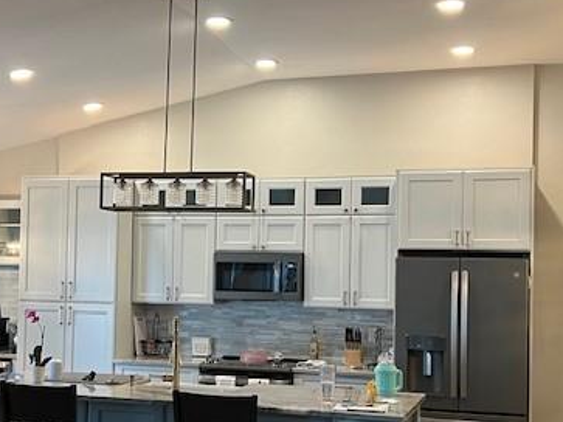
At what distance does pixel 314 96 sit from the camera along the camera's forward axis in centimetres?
760

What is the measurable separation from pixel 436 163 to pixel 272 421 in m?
3.08

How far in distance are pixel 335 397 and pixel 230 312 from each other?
2.68 metres

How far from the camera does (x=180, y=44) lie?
20.2 ft

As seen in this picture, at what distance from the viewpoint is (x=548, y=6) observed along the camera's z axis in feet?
18.1

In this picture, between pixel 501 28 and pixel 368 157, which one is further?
pixel 368 157

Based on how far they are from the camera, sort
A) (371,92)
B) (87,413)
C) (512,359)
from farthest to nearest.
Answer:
(371,92) > (512,359) > (87,413)

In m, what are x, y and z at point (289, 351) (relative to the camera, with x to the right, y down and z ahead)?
(0.06, 1.16, 7.49)

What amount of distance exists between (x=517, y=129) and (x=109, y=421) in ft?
12.8

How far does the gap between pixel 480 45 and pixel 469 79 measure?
2.64 ft

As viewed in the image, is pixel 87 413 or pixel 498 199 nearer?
pixel 87 413

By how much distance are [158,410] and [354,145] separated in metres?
3.22

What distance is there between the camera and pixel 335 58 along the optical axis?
683 cm

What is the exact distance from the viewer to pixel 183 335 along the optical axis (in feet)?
25.4

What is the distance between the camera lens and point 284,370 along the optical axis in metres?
6.85

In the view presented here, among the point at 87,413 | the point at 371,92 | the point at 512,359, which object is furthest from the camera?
the point at 371,92

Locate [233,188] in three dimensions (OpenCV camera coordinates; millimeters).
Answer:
(-259, -120, 4886)

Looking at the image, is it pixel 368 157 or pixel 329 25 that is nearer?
pixel 329 25

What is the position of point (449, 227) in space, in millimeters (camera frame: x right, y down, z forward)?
(1200, 120, 6635)

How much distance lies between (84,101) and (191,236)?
138 centimetres

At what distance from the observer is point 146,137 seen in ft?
26.0

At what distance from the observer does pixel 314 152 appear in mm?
7557

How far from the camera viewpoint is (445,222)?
21.8ft
